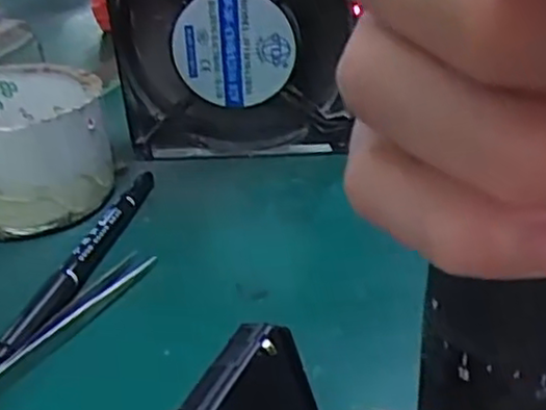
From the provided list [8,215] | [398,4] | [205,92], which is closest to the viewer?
[398,4]

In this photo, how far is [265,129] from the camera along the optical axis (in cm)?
41.0

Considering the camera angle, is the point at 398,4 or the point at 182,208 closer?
the point at 398,4

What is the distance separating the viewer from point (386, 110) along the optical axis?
0.390ft

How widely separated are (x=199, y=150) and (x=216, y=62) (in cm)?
5.3

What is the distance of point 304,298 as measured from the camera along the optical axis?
0.301 meters

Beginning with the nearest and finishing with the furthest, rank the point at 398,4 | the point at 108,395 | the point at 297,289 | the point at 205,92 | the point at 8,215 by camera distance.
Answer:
the point at 398,4 → the point at 108,395 → the point at 297,289 → the point at 8,215 → the point at 205,92

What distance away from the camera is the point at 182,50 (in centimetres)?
36.8

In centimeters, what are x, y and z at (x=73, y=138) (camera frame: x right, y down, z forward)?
(-9.0, -3.0, 33.5)

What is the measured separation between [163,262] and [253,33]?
0.121m

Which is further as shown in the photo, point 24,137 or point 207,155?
point 207,155

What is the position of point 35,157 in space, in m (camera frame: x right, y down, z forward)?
(-0.105, -0.021, 0.329)

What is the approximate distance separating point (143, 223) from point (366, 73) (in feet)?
0.793

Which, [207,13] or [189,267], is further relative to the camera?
[207,13]

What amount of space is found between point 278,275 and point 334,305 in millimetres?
27

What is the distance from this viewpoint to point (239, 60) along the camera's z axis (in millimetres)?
370

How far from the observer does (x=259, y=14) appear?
0.356m

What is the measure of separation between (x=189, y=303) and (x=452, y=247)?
0.630 feet

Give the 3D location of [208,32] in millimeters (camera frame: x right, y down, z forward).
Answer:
(-31, -83, 363)

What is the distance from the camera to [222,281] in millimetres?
314

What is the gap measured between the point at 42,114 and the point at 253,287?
0.165 meters

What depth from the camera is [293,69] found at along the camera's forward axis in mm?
376

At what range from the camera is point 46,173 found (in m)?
0.335
